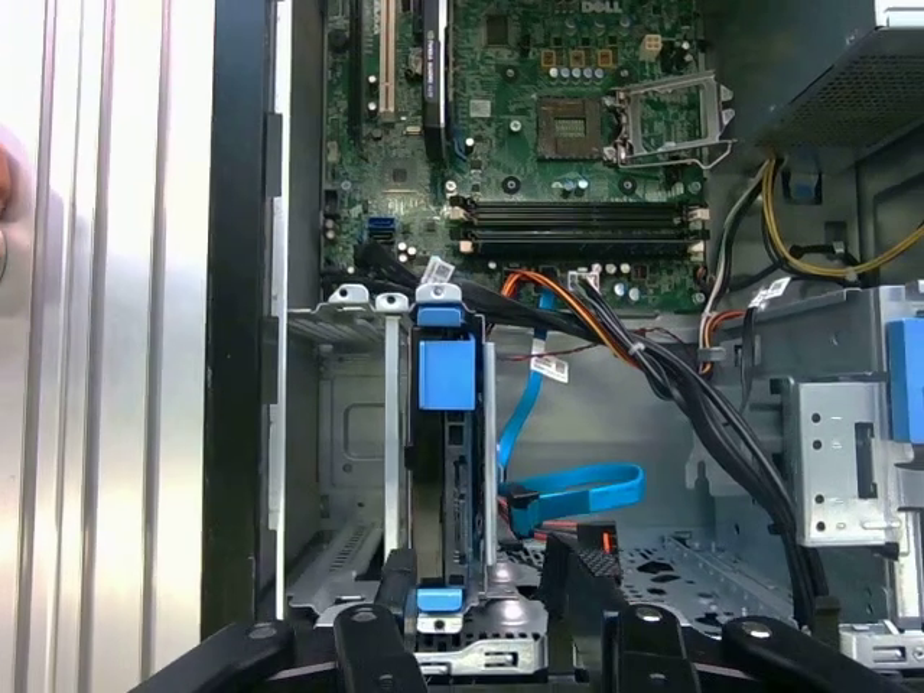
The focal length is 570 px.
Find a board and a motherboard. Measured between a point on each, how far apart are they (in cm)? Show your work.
Board: pixel (530, 57), depth ≈ 37.3 cm
Motherboard: pixel (506, 136), depth ≈ 36.9 cm
Gap across the image ≈ 5.7 cm
Depth gap = 37.3 - 36.9 = 0.4 cm
Total distance = √(gap across the image² + depth gap²) = √(5.7² + 0.4²) = 5.7 cm
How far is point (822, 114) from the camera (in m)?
0.300
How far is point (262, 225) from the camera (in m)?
0.205
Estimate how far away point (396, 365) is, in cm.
22.1
